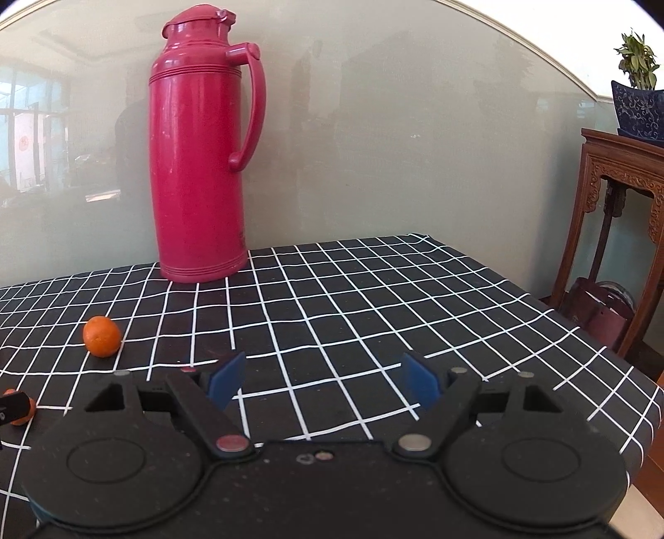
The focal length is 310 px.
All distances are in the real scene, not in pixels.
1. How far is point (450, 77) to point (547, 284)?
About 77.5 cm.
2. depth of point (450, 77)
About 49.5 cm.
3. Point (462, 80) — depth?
About 50.4 cm.
4. Is point (547, 284) nearer the camera than point (183, 392), or is it the reverse?
Point (183, 392).
5. From where the camera stands, is point (527, 307) or point (462, 246) closer?
Point (527, 307).
6. Please estimate how far point (183, 392) lies from point (462, 246).
About 70.4 cm.
